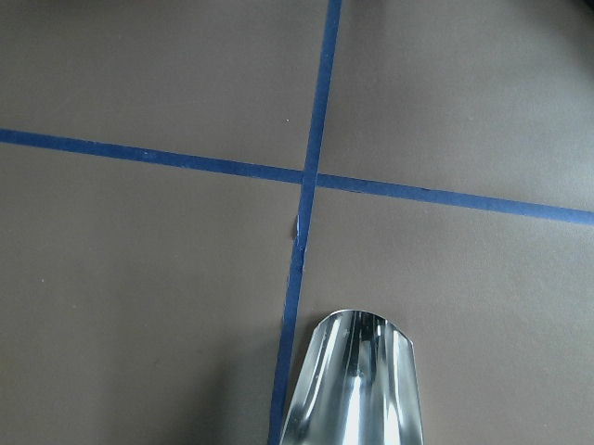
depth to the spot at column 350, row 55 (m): 0.32
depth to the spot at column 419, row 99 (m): 0.32
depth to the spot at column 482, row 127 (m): 0.33
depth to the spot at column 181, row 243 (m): 0.32
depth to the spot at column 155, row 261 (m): 0.31
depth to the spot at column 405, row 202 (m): 0.32
